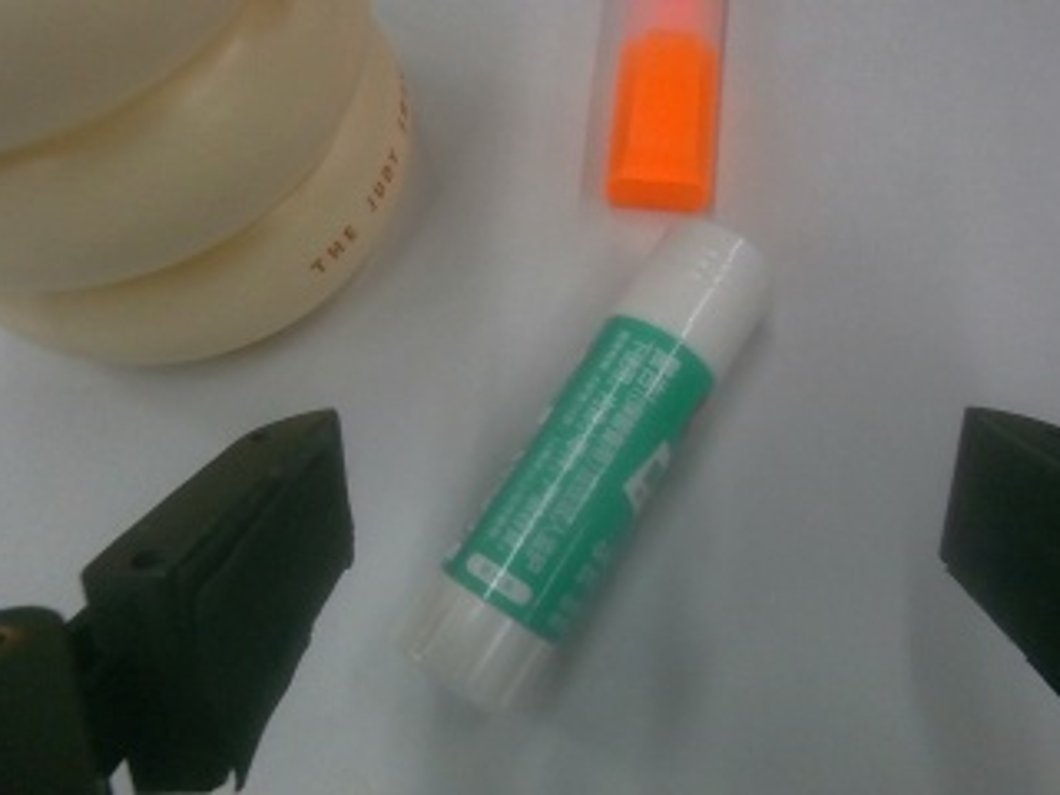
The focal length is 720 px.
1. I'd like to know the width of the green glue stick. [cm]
My estimate is 2.4 centimetres.
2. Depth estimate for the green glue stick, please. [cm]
12.2 centimetres or so.
